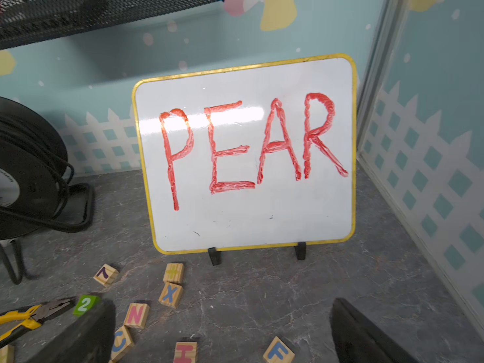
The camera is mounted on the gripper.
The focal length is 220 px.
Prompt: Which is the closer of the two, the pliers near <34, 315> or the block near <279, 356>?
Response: The block

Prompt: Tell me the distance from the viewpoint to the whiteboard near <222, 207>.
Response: 38.4 centimeters

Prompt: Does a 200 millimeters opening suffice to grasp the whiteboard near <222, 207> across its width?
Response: No

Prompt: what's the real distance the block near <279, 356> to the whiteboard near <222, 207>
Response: 21.3 centimeters

